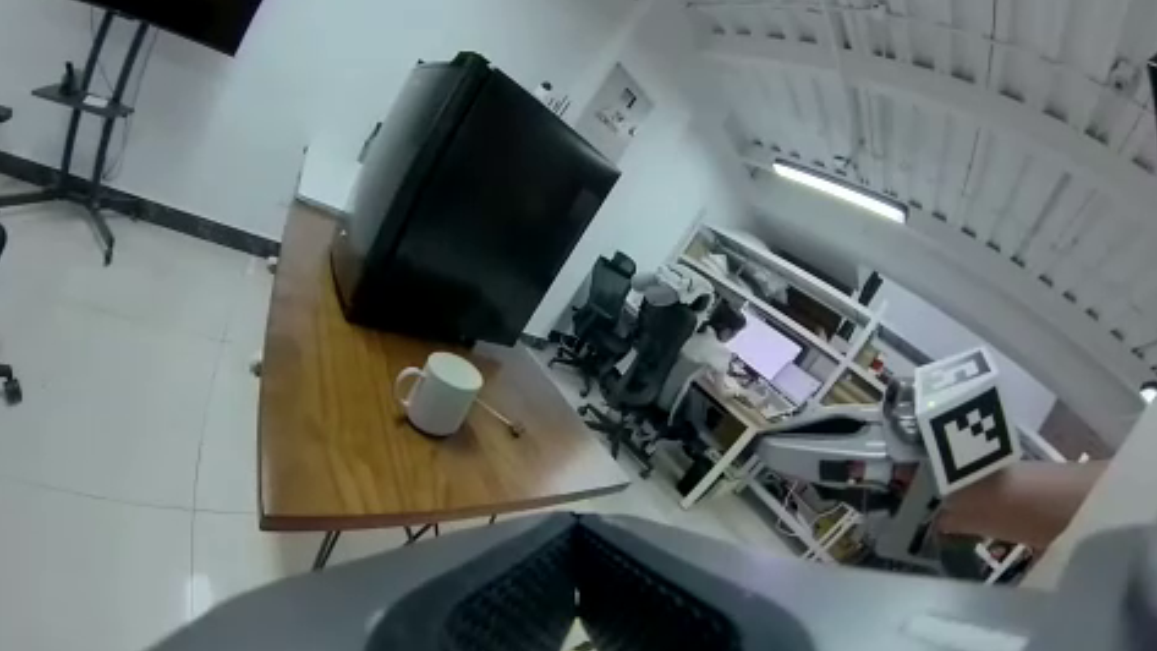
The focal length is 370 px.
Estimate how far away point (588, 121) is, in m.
2.26
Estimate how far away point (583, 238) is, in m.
2.82
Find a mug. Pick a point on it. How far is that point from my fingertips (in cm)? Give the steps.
Where the fingertips would meet: pixel (588, 509), depth ≈ 11.0 cm
Mug: pixel (441, 395), depth ≈ 46.3 cm
Ahead = object depth - fingertip depth = 46.3 - 11.0 = 35.3 cm
Right of the fingertips ≈ -16.5 cm
Down from the fingertips ≈ 1.9 cm
Total distance = √(ahead² + right² + down²) = √(35.3² + (-16.5)² + 1.9²) = 39.0 cm
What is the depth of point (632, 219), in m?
3.02
